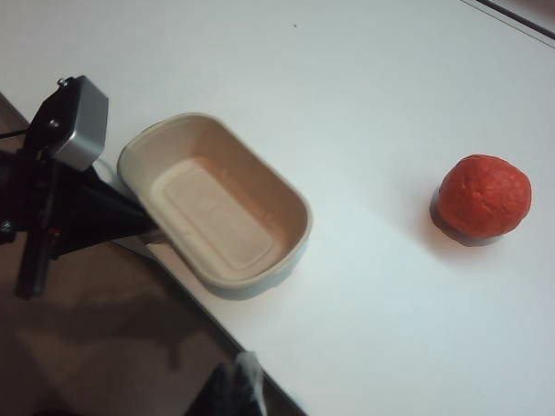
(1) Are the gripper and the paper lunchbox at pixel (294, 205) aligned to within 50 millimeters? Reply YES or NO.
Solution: NO
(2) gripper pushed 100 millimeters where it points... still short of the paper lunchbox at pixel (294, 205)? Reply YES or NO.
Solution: YES
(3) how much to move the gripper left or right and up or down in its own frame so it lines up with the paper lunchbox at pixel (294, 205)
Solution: 24 millimeters right, 115 millimeters down
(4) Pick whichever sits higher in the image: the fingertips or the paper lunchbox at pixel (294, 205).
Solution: the paper lunchbox at pixel (294, 205)
